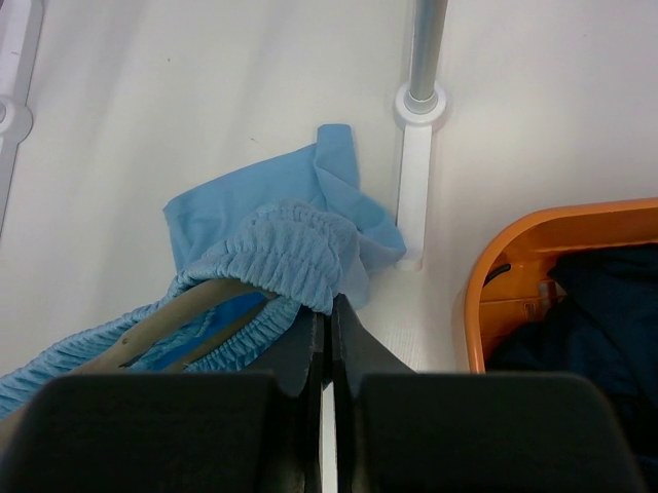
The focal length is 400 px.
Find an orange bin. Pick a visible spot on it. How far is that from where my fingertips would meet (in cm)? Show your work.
Where the fingertips would meet: pixel (328, 303), depth ≈ 14.9 cm
Orange bin: pixel (519, 295), depth ≈ 39.5 cm
Forward = object depth - fingertip depth = 39.5 - 14.9 = 24.6 cm
Right of the fingertips ≈ 18.6 cm
Down from the fingertips ≈ 2.4 cm
Total distance = sqrt(forward^2 + right^2 + down^2) = sqrt(24.6^2 + 18.6^2 + 2.4^2) = 30.9 cm
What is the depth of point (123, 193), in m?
0.479
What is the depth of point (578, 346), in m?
0.326
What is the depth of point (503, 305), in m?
0.395
